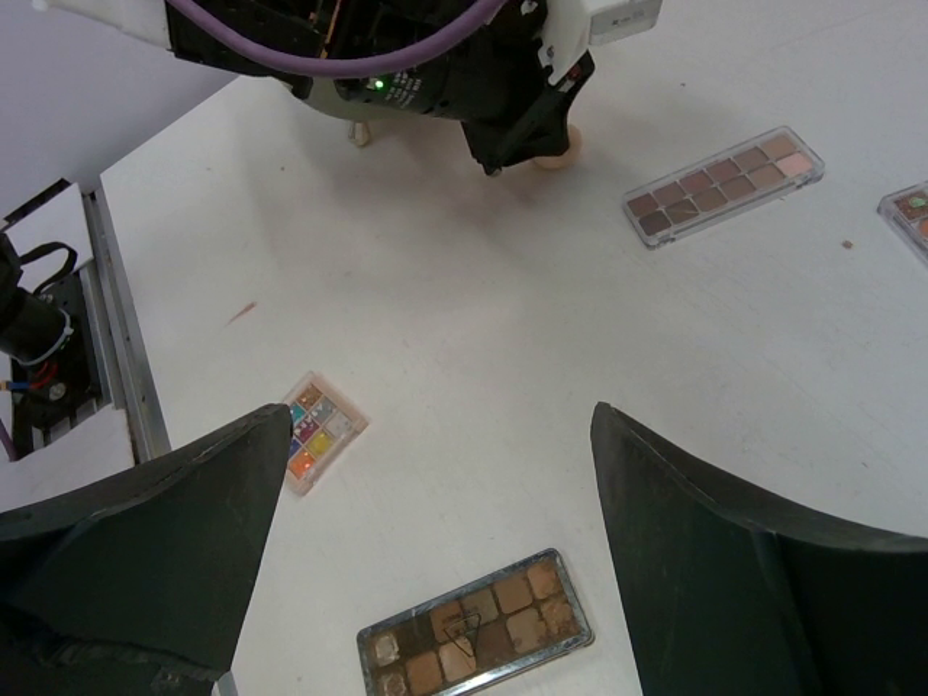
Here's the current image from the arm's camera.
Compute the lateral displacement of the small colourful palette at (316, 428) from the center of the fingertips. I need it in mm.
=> Estimate: 105 mm to the left.
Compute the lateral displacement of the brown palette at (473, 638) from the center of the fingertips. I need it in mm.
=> Estimate: 11 mm to the right.
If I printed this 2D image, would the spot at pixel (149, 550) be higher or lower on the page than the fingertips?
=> In the 2D image, the spot at pixel (149, 550) appears lower than the fingertips.
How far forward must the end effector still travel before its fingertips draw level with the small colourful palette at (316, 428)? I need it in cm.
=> The small colourful palette at (316, 428): 14.5 cm.
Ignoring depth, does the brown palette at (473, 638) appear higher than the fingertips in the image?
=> No.
